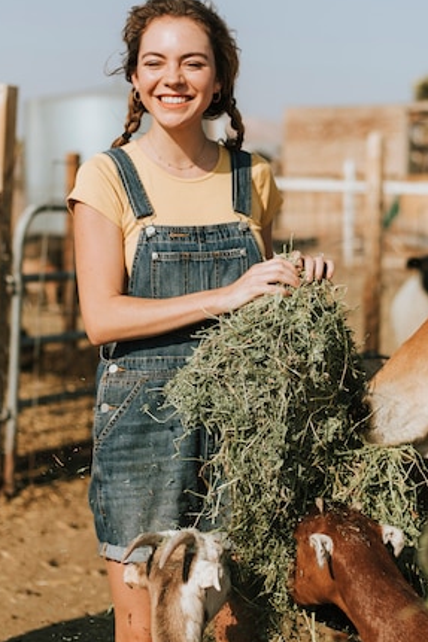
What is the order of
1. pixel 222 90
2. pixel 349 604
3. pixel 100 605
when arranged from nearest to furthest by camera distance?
pixel 349 604
pixel 222 90
pixel 100 605

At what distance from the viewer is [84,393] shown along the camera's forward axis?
296 inches

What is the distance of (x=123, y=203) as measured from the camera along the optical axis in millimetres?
2840

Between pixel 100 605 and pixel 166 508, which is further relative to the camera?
pixel 100 605

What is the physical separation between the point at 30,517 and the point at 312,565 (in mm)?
3992

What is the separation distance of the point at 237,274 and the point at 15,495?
4257 millimetres

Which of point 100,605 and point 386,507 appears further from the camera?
point 100,605

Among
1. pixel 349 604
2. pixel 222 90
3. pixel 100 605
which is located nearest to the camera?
pixel 349 604

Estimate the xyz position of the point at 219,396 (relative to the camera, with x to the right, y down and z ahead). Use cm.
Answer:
(2, 21, 266)

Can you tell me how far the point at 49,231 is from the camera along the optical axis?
54.7 feet

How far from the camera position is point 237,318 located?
2651 mm

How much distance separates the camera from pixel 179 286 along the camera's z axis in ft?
9.38

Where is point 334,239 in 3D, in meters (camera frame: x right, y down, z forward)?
(2.60, -1.77, 20.75)

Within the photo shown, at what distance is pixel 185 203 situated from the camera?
2911 mm

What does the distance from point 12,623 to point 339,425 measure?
9.41 ft

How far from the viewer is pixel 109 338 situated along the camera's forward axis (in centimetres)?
275

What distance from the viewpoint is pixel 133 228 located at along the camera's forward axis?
2840 mm

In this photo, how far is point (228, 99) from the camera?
3.15m

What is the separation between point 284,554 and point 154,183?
1.15 meters

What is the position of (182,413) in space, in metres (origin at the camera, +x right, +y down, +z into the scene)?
(-0.09, 0.26, 2.74)

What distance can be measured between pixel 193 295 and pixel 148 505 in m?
0.63

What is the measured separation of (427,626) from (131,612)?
0.86 m
